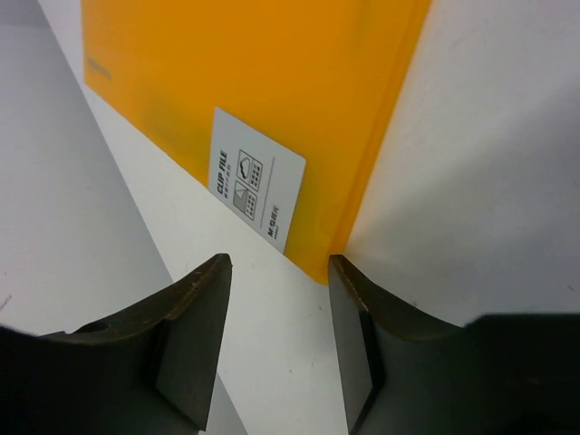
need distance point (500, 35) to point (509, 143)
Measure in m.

0.029 m.

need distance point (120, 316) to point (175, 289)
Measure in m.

0.020 m.

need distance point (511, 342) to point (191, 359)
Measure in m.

0.082 m.

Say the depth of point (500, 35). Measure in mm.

93 mm.

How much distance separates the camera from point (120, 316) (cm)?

8.1 cm.

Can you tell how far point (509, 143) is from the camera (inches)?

3.9 in.

